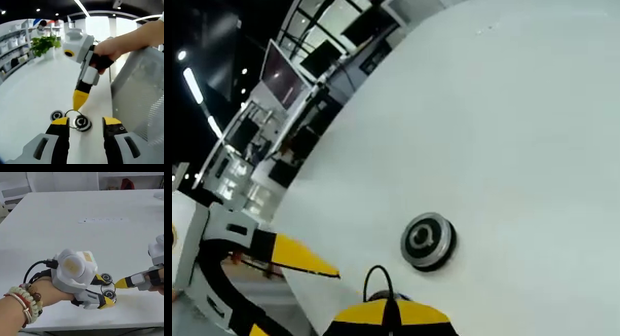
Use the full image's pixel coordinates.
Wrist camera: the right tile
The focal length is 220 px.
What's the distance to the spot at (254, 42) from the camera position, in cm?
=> 59.5 cm
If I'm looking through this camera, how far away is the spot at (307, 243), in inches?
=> 11.7 in
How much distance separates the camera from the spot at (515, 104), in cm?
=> 19.5 cm
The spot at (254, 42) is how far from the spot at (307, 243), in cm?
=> 78.4 cm
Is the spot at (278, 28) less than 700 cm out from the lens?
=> yep
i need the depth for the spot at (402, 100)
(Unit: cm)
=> 38.7 cm
